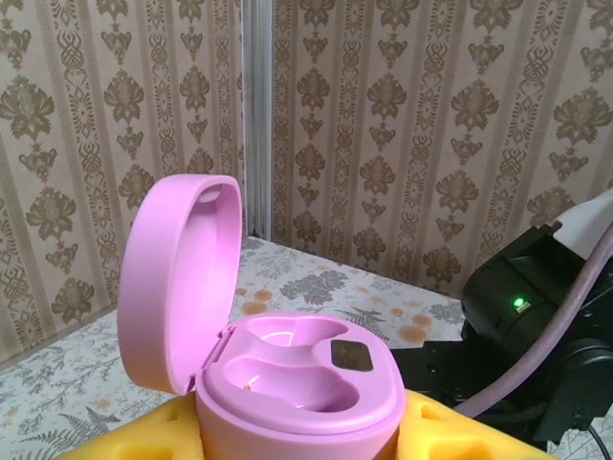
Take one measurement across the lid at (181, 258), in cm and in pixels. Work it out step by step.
Physical size ≈ 3.7 cm
Opposite edges: (156, 389), (198, 175)
Size in pixels = √((198 − 156)² + (389 − 175)²) = 218 px
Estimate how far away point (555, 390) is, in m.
0.196
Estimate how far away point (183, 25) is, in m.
0.671
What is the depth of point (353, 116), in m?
0.757
